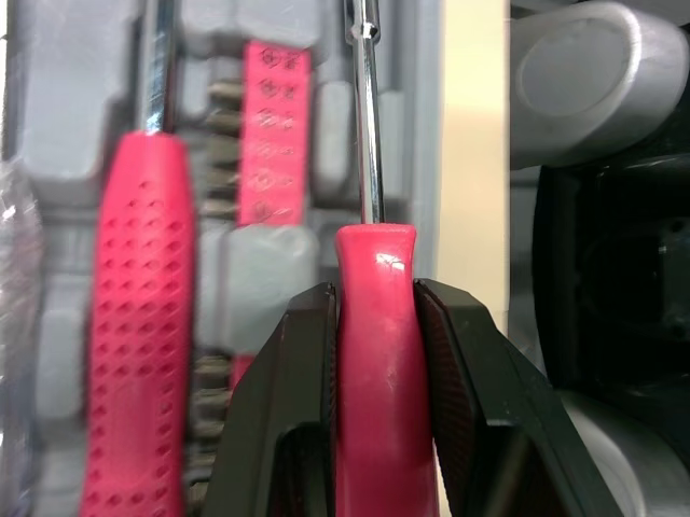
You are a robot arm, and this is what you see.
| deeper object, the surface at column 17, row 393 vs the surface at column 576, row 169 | The surface at column 576, row 169 |
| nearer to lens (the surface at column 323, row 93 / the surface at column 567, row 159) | The surface at column 323, row 93 |
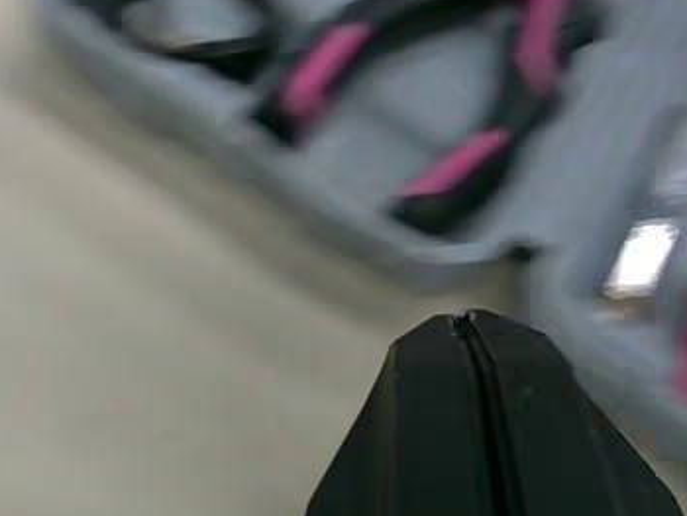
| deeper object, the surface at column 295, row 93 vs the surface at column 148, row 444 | The surface at column 295, row 93 |
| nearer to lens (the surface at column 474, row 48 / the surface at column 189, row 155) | The surface at column 189, row 155 |
